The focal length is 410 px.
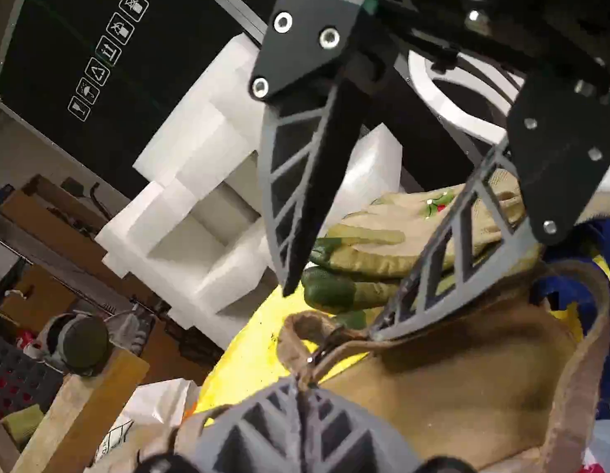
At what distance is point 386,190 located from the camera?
84.9cm

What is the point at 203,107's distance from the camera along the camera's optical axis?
1.022 metres

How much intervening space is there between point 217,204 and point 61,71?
2.073 ft

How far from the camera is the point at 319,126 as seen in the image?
4.86 inches

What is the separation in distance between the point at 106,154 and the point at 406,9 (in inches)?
57.08

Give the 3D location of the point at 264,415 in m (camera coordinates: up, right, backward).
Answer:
(-0.046, -0.010, -0.098)

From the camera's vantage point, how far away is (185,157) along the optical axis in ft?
3.253

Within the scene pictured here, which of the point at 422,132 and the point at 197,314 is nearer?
the point at 422,132

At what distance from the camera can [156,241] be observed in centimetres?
106.8

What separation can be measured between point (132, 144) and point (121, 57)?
0.940ft

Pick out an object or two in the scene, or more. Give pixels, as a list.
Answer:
- sandal (466, 389)

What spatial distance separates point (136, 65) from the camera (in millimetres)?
1131

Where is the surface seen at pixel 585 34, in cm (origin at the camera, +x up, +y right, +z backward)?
(4.6, 6.3, -8.3)

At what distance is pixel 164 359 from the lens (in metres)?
1.788

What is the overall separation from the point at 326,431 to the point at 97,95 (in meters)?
1.385

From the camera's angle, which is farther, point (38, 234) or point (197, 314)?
point (38, 234)

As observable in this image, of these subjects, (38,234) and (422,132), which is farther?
(38,234)

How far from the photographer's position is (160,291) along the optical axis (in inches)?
45.50
